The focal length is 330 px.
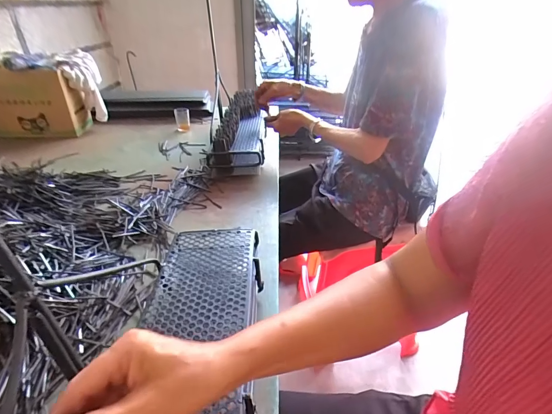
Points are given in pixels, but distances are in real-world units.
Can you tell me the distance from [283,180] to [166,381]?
936mm

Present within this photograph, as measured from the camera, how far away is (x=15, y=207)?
0.697m

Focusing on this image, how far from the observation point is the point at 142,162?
114.8 cm

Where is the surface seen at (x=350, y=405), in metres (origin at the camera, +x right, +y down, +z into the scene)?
(0.102, 0.272, 0.460)

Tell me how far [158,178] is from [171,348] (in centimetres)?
81.0

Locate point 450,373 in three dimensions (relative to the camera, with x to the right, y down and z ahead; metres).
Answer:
(0.278, 0.266, 0.538)

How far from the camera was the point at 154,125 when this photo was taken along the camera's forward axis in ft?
4.544

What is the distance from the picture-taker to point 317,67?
2.417 meters

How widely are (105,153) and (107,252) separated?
65.7 centimetres

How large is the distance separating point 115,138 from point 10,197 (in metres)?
0.642

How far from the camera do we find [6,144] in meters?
1.298

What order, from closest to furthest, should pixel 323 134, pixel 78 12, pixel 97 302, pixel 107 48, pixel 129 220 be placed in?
pixel 97 302, pixel 129 220, pixel 323 134, pixel 78 12, pixel 107 48

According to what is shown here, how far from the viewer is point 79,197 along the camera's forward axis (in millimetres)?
861

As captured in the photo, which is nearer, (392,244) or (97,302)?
(97,302)

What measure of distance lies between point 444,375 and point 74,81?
4.829 feet

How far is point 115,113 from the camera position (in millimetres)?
1400

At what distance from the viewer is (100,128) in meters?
1.370

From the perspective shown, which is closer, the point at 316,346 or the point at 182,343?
the point at 182,343

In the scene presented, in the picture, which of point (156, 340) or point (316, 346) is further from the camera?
point (316, 346)

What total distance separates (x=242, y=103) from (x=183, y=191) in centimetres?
50.9

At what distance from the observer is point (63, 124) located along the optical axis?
1290 mm

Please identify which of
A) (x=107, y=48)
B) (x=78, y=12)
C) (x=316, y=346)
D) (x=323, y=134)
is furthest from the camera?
(x=107, y=48)

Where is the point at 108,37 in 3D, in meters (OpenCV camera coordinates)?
(-1.146, -1.163, 2.276)
